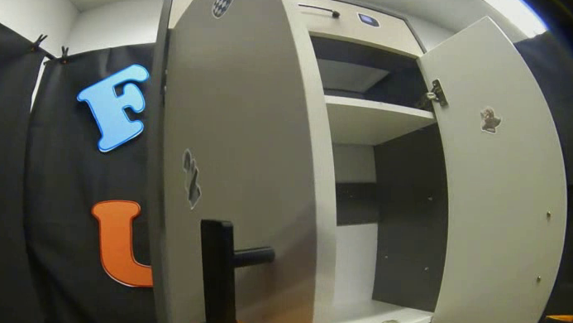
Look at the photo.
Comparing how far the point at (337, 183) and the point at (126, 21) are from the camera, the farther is the point at (126, 21).
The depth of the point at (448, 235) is 40.2 cm.
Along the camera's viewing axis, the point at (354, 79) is 60.2 cm out.
